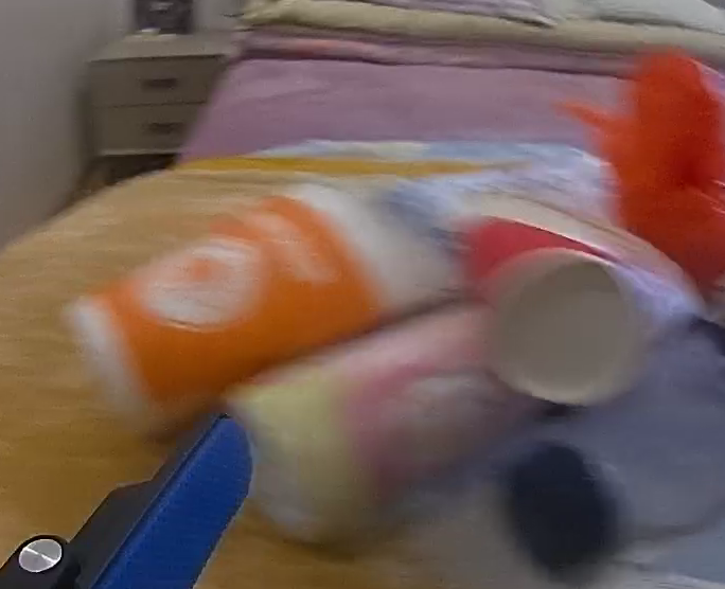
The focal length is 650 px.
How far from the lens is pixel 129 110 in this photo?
2.01 metres

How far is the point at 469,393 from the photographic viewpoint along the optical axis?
0.695 ft

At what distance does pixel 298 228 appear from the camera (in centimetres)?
24.3

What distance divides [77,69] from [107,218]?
1.88 metres

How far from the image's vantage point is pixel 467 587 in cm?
19.1

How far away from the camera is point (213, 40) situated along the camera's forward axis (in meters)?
2.07

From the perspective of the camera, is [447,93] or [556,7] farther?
[556,7]

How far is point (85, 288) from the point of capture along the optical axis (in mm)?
311

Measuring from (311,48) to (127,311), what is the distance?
1379 millimetres

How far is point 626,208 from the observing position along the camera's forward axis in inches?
9.62

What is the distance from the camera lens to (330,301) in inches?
8.98

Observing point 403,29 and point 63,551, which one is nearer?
point 63,551

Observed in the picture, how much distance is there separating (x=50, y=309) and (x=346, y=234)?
0.536 feet

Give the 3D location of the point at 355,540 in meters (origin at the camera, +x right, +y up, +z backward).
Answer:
(-0.005, -0.081, -0.207)

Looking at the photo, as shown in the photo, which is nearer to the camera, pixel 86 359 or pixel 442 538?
pixel 442 538

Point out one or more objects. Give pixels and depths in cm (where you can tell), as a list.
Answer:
- orange cup [230, 296]: 22.5 cm
- pink packet [389, 433]: 20.3 cm
- nightstand [156, 94]: 198.6 cm
- orange plastic bag [675, 179]: 23.2 cm
- clear jar [480, 530]
- red paper cup [564, 327]: 20.0 cm

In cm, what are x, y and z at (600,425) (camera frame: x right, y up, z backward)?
(7.6, -4.4, -20.0)

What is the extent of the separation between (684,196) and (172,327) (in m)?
0.20
